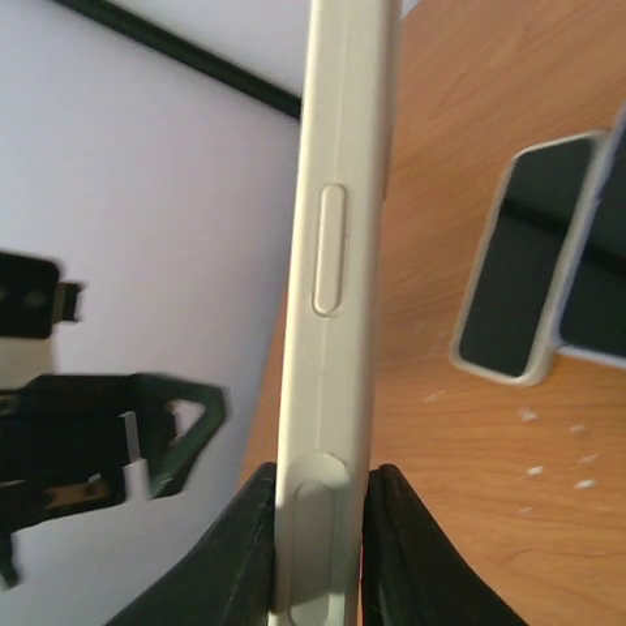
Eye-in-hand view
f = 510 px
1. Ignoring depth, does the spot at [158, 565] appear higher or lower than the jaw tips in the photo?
Lower.
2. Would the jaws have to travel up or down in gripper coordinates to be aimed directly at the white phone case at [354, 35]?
Up.
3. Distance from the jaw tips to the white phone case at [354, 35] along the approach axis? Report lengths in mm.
Around 10 millimetres.
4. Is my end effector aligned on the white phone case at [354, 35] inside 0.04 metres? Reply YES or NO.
NO.
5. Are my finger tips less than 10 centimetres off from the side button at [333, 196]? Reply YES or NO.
YES.
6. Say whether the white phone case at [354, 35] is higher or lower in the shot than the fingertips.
Higher.
